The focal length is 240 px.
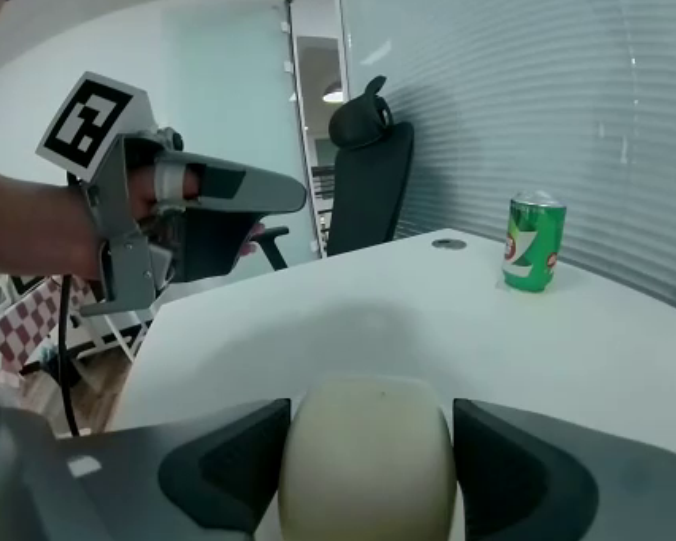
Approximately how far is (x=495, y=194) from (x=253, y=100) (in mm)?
1821

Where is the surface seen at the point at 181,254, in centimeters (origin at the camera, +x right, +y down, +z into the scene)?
(-12.6, -1.4, 18.1)

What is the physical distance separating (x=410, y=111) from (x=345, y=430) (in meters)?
0.786

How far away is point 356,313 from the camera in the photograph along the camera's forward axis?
261 millimetres

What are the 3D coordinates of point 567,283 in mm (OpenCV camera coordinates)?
(303, 12, 233)

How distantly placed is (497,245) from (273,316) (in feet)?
1.319

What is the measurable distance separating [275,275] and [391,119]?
0.598m

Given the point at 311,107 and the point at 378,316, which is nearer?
the point at 378,316

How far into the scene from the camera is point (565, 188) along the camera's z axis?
0.298 meters

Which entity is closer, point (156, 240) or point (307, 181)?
point (156, 240)

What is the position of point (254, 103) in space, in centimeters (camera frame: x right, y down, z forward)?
(-63.5, -121.0, 156.2)

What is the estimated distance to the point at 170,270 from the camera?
0.168 meters

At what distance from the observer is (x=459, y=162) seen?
1.689ft

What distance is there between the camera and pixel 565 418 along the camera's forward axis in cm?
9.7

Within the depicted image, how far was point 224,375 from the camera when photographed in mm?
201

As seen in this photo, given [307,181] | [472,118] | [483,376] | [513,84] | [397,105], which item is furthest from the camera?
[307,181]

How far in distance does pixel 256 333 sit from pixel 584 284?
0.421 metres

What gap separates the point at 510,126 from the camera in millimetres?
364

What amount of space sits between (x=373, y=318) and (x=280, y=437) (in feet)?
0.598

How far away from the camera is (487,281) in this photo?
0.903 ft

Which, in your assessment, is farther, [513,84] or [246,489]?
[513,84]

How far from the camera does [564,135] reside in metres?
0.273

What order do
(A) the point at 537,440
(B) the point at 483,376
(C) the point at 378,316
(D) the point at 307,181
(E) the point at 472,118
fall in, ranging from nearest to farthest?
(A) the point at 537,440 → (B) the point at 483,376 → (C) the point at 378,316 → (E) the point at 472,118 → (D) the point at 307,181
